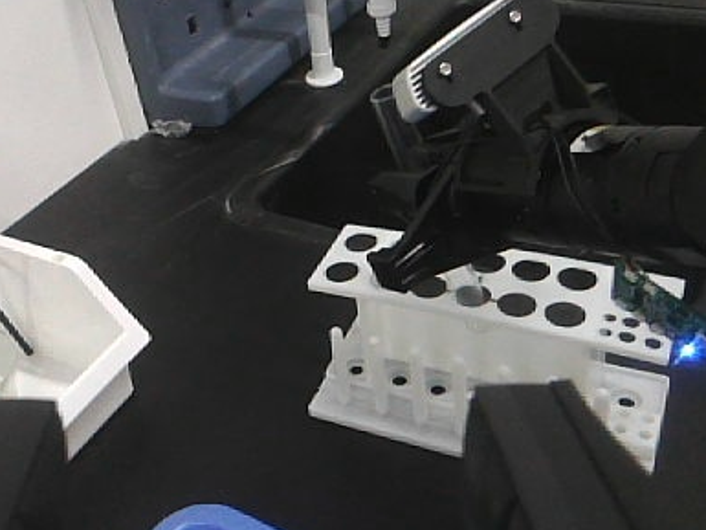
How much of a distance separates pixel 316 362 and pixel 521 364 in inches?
6.71

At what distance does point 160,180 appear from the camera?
0.907 m

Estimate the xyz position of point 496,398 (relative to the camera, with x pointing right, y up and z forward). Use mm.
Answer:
(18, -17, 122)

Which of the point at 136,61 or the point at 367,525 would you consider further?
the point at 136,61

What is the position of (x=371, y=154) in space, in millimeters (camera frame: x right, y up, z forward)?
(21, 127, 1048)

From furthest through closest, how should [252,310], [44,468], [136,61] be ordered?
[136,61] > [252,310] > [44,468]

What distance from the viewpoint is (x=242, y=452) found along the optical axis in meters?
0.624

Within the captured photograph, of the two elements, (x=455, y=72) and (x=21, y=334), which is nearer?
(x=455, y=72)

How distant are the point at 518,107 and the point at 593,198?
59 mm

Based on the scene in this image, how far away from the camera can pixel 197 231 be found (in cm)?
83.1

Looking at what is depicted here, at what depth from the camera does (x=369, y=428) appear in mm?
628

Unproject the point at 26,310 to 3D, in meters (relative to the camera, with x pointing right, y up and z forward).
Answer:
(-0.254, -0.036, 0.686)

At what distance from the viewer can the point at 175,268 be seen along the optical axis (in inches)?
31.14

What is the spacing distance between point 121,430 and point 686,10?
79.8 cm

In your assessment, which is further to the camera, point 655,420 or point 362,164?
point 362,164

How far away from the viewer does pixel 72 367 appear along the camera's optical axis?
2.281 ft

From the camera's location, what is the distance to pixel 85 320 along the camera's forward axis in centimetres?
65.1

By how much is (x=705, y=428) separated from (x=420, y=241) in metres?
0.242

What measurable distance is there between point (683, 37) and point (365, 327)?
2.092ft

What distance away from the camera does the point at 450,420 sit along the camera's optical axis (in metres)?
0.611

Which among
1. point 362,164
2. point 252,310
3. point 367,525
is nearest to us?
point 367,525

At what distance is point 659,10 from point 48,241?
2.404 feet

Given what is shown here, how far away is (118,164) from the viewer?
3.090ft
